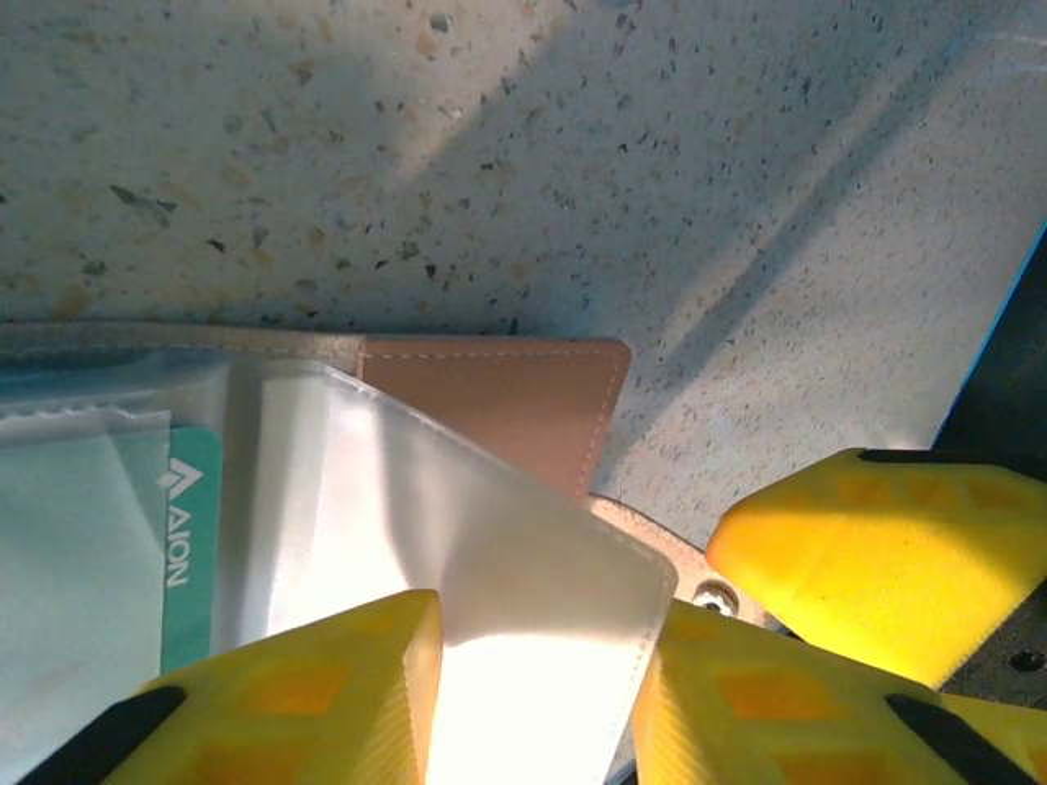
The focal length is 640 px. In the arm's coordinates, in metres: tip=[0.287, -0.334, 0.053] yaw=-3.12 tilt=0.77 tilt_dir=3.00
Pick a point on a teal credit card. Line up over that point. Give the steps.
Teal credit card: pixel (188, 527)
Where the gripper would land: (532, 625)
Gap right in the picture ≈ -0.032 m
Gap up in the picture ≈ 0.024 m
Picture right, in the arm's axes = (cos(yaw), sin(yaw)) = (cos(-3.12), sin(-3.12)) = (-1.000, -0.022)
Picture up, in the arm's axes = (-sin(yaw), cos(yaw)) = (0.022, -1.000)
Move = gap right × picture right + gap up × picture up = -0.032 × (-1.000, -0.022) + 0.024 × (0.022, -1.000) = (0.033, -0.023) m
New position = tip + move = (0.287, -0.334) + (0.033, -0.023) = (0.320, -0.357) m
Length of the move = √(0.033² + (-0.023)²) = 0.040 m
Lined up before the move (within 0.02 m)? 0.040 ≥ 0.02, so no
